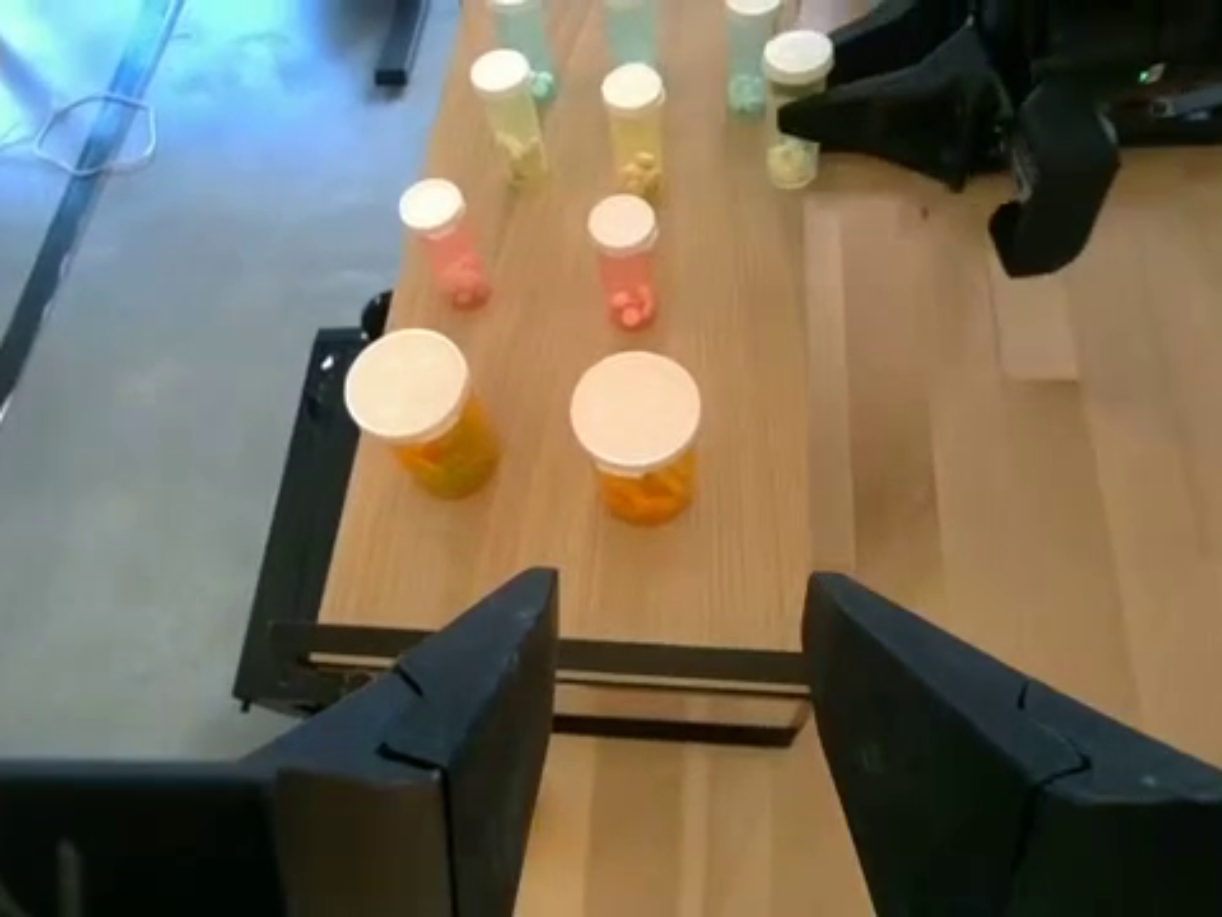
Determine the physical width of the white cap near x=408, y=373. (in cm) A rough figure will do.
To fit around the white cap near x=408, y=373, the fingers should spread 5cm.

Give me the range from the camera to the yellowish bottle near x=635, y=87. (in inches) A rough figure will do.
The distance between the lens and the yellowish bottle near x=635, y=87 is 15in.

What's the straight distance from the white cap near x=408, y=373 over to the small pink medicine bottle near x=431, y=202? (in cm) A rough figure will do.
Going straight from the white cap near x=408, y=373 to the small pink medicine bottle near x=431, y=202 covers 9cm.

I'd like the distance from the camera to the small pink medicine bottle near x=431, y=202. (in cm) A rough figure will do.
Measured from the camera, the small pink medicine bottle near x=431, y=202 is 36cm away.

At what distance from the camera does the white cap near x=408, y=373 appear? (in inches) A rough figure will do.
The distance between the lens and the white cap near x=408, y=373 is 12in.

